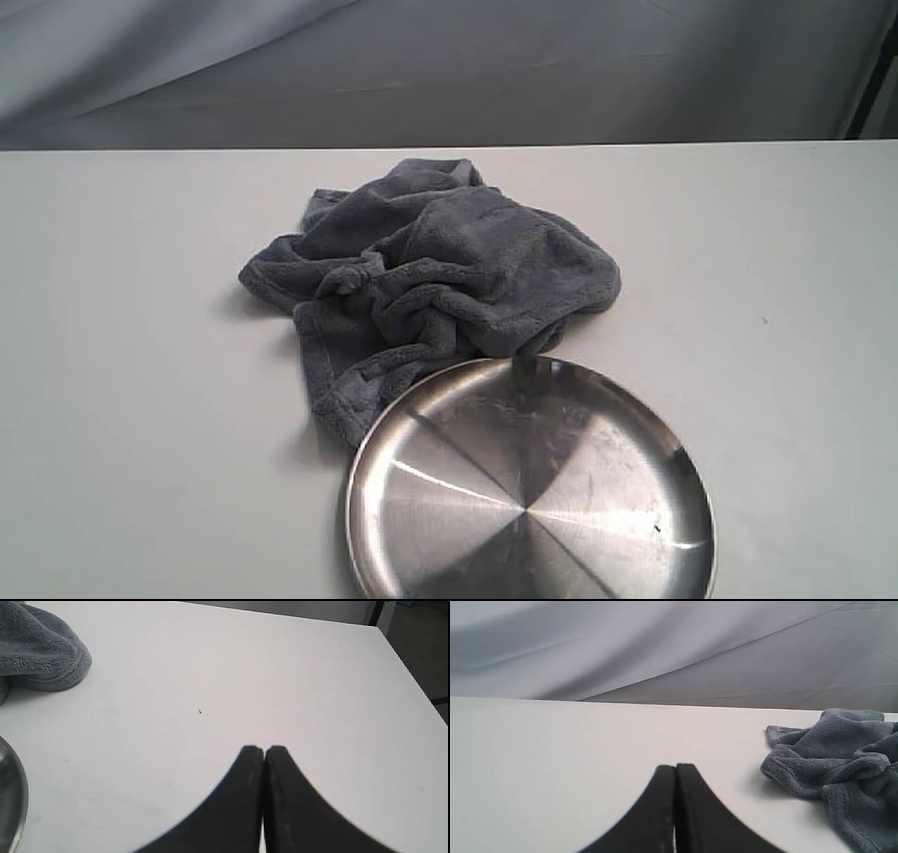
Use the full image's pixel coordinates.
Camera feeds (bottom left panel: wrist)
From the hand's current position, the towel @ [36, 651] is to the left.
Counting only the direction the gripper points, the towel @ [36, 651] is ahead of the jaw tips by 29.2 cm.
